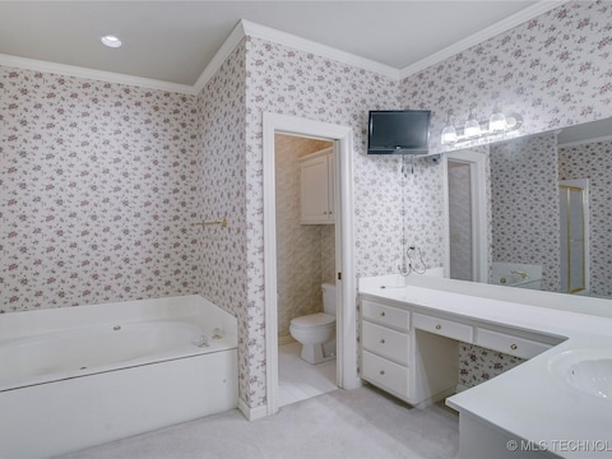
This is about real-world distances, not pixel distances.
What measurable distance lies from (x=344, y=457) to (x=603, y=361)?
52.2 inches

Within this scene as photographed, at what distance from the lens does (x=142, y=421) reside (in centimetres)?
215

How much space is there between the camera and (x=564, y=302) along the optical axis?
2.06m

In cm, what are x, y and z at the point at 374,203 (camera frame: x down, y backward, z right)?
(-22, -285, 56)

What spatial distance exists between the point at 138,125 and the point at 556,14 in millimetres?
3145

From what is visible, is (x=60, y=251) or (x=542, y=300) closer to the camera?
(x=542, y=300)

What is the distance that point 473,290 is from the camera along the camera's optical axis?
254cm

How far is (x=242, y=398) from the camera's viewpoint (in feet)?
7.87

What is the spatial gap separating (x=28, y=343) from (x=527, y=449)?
3.06 metres

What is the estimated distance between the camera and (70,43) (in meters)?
2.40

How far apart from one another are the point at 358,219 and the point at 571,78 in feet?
5.08

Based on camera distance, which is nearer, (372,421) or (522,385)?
(522,385)

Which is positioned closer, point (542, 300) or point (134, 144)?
point (542, 300)

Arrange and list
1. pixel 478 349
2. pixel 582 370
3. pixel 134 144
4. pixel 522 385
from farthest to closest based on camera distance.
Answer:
pixel 134 144, pixel 478 349, pixel 582 370, pixel 522 385

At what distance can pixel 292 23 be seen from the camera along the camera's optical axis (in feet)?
7.41

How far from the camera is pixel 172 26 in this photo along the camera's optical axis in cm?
222

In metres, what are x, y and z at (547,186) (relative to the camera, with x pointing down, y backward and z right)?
(-0.26, -2.17, 1.48)

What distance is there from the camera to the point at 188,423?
7.40ft

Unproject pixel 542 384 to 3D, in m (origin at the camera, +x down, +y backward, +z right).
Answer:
(0.48, -1.10, 0.73)

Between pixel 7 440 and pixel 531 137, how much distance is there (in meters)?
3.55

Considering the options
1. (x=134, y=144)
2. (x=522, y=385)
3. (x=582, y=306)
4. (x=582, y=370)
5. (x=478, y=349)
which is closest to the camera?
(x=522, y=385)

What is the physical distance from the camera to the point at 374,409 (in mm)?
2417

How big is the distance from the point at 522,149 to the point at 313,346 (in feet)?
7.65
